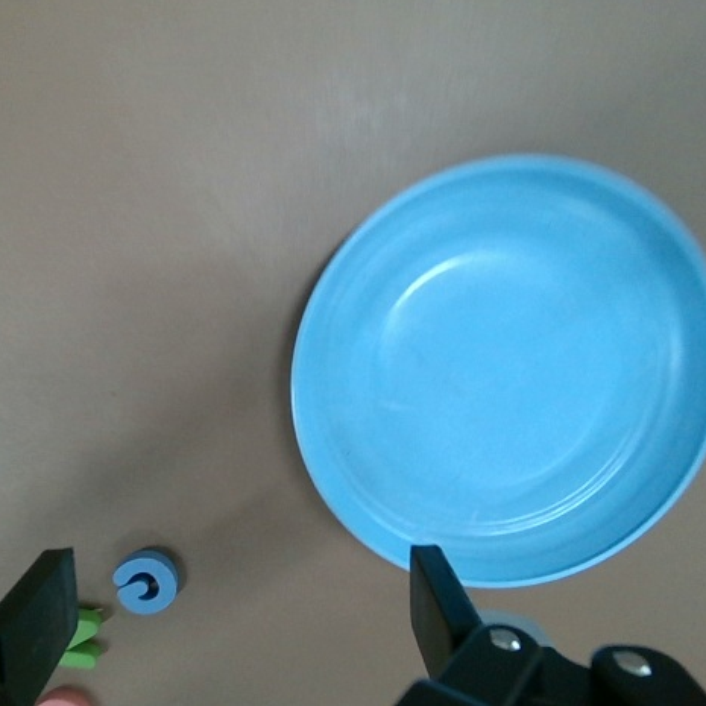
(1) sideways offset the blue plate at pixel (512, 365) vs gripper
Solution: 12.2 centimeters right
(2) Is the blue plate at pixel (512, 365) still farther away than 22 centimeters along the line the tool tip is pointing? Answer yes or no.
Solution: no
